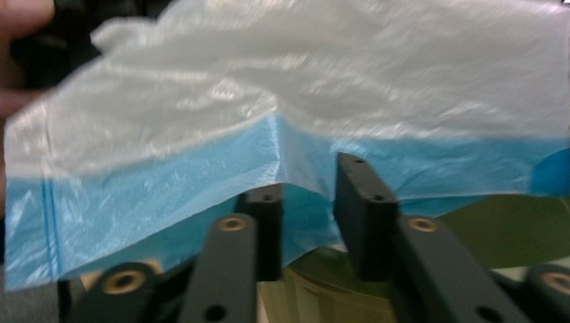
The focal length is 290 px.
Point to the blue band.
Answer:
(168, 195)

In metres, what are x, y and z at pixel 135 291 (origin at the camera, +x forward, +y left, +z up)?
(0.053, 0.027, -0.024)

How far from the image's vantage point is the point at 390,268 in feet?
0.242

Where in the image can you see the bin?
(510,228)

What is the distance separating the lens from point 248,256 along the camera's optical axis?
6.0 centimetres

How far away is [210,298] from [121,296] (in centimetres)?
1.6

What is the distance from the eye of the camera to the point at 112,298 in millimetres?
51

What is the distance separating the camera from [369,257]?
0.245 ft

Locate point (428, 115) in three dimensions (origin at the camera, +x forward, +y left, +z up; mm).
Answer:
(156, -77, 25)

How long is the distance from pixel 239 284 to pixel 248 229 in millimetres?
16

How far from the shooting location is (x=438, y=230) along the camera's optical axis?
0.068 m

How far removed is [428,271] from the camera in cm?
5.6

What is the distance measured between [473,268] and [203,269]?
0.053m

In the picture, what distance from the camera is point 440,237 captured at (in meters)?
0.066

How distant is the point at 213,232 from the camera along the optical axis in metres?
0.067
